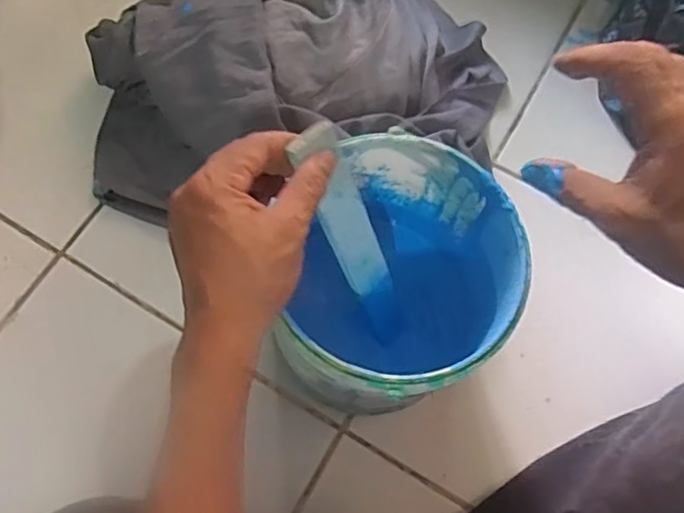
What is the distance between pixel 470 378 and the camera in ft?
1.814

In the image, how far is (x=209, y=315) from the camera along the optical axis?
31.5 cm

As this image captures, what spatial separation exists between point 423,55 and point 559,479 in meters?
0.407

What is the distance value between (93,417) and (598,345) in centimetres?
45.8

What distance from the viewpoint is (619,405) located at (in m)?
0.557

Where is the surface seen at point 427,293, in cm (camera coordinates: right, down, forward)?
(7.6, 3.2, 54.5)

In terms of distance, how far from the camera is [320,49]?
55.1 centimetres

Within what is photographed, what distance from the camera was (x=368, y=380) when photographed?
1.234 feet

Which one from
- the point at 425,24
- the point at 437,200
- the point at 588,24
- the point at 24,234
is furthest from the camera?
the point at 588,24

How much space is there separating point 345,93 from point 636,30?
31.0 centimetres

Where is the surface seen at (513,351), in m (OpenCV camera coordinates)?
(0.157, 0.087, 0.569)

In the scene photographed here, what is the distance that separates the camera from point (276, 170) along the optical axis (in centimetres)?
38.6

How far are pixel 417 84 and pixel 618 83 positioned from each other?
1.027 ft

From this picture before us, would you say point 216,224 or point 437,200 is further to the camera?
point 437,200

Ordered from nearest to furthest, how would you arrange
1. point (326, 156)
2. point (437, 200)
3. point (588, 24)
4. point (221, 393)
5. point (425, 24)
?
point (221, 393), point (326, 156), point (437, 200), point (425, 24), point (588, 24)

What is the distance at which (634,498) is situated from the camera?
45.3 cm

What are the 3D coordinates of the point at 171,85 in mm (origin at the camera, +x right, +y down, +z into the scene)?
(-151, -151, 530)

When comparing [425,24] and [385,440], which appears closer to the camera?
[385,440]

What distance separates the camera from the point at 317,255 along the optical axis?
16.89 inches

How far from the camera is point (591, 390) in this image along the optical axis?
1.845ft

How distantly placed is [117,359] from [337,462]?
0.213 metres

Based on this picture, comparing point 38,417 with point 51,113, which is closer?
point 38,417

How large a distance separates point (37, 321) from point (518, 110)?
523mm
